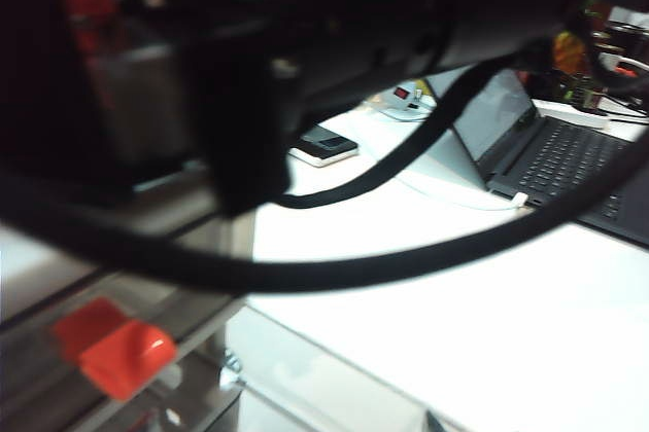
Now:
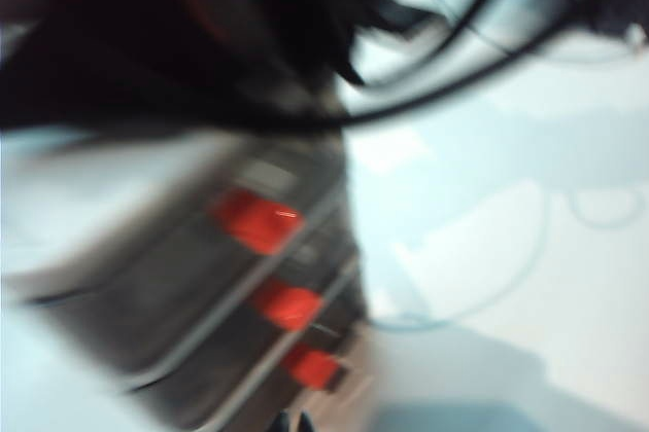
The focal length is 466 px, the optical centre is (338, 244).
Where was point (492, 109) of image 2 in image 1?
[394, 240]
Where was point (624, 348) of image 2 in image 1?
out of view
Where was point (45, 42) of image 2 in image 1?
moved
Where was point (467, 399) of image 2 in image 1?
out of view
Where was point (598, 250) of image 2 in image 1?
[485, 404]
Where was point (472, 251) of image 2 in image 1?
[362, 388]
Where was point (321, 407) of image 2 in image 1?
out of view
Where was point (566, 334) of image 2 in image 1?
out of view
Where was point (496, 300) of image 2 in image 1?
out of view
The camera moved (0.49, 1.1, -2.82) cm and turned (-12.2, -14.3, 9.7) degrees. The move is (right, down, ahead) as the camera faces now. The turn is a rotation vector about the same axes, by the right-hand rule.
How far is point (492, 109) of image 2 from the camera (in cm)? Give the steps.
Match in image 1: (394, 240)
Lens distortion: small
Corrected for the turn = (394, 240) rotated by (12.2, 14.3, -9.7) degrees = (511, 114)
Parallax in x = 511 − 492 = 19 px
Pixels from centre = 511 − 338 = 173 px
Depth = (focal length × move right − pixels from centre × move ahead) / parallax = (466 × 0.49 − 173 × (-2.82)) / 19 = (228.34 − (-487.86)) / 19 = 716.2 / 19 = 37.7 cm
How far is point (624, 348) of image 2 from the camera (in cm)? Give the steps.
Match in image 1: out of view, so can't triangulate
Estimated depth ≈ 23.8 cm
